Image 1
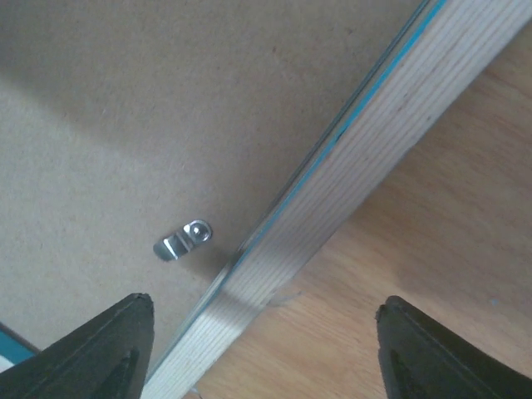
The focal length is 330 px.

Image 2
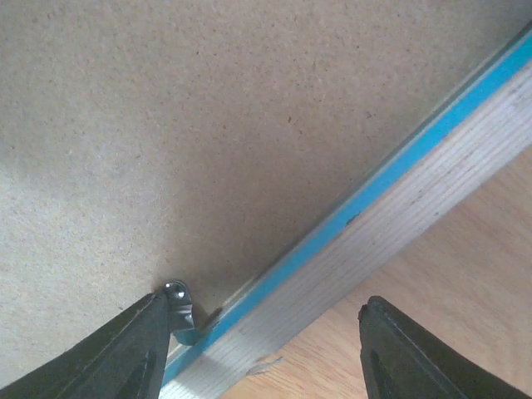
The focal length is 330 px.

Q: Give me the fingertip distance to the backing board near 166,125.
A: about 0.060 m
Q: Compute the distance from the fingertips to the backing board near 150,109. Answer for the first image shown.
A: about 0.072 m
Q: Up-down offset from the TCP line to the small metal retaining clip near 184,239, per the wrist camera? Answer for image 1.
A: 0.007 m up
